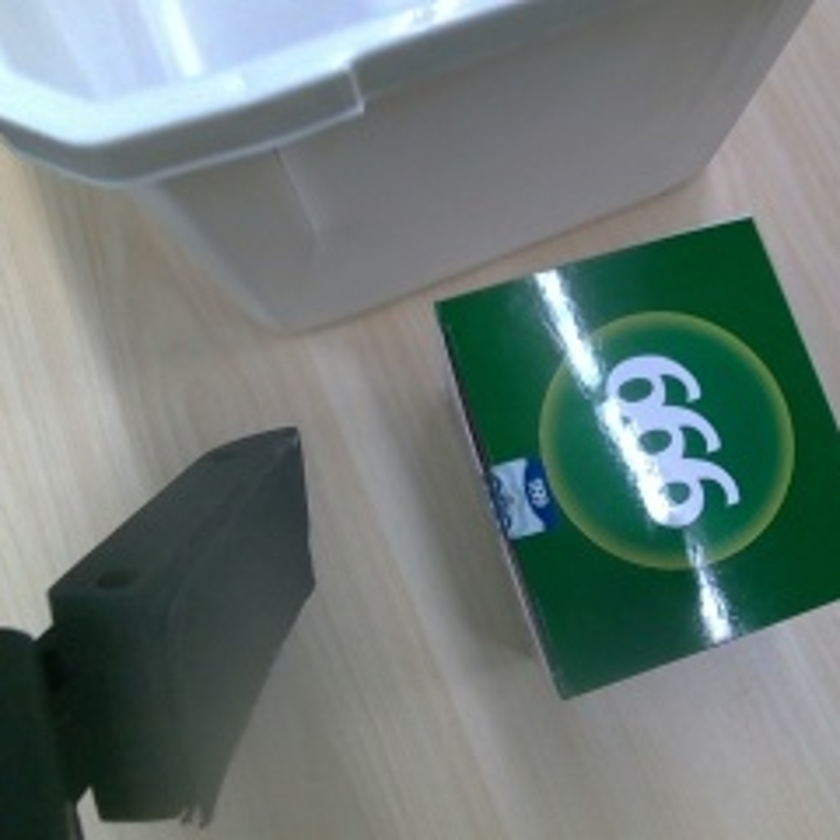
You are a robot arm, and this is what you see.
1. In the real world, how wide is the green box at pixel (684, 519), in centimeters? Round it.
Somewhere near 7 cm.
